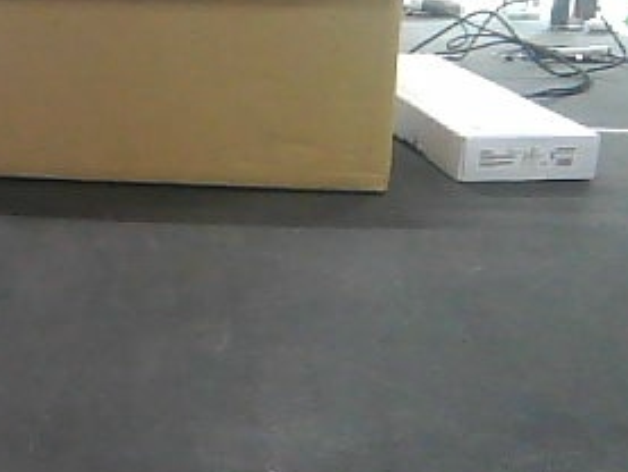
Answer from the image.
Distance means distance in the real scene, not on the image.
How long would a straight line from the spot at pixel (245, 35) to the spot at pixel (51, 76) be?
180 millimeters
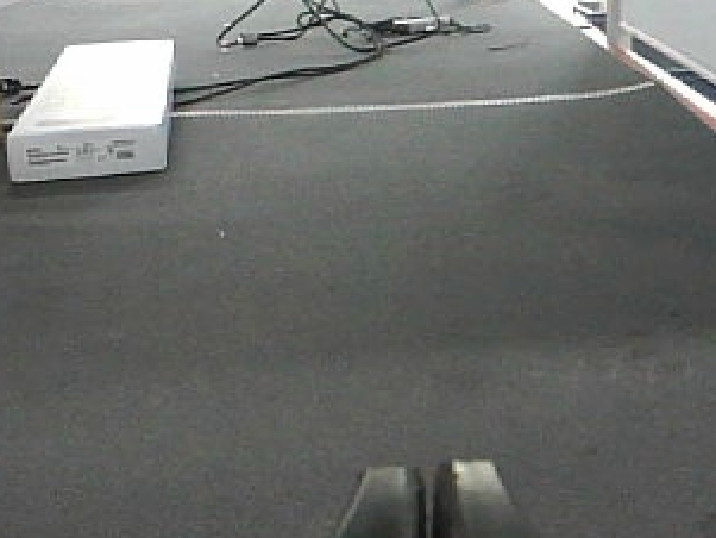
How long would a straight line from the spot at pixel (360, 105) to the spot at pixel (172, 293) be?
641 millimeters
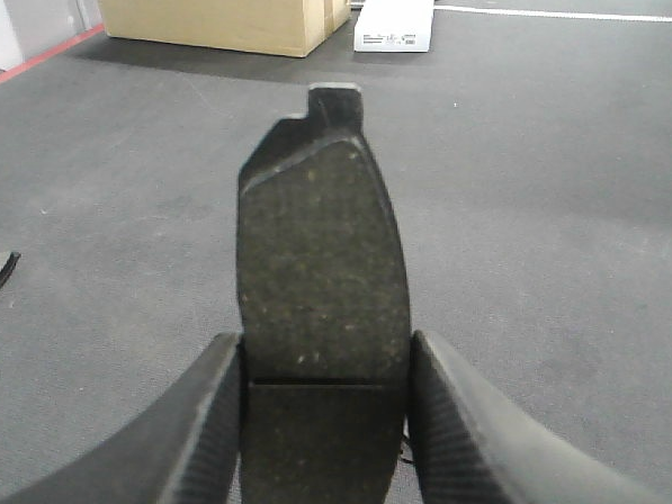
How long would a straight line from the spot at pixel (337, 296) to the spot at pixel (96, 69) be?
1063 millimeters
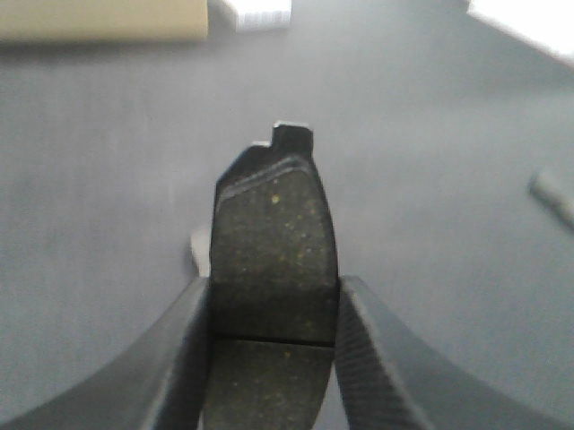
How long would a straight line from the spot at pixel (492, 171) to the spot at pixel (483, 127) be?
126 millimeters
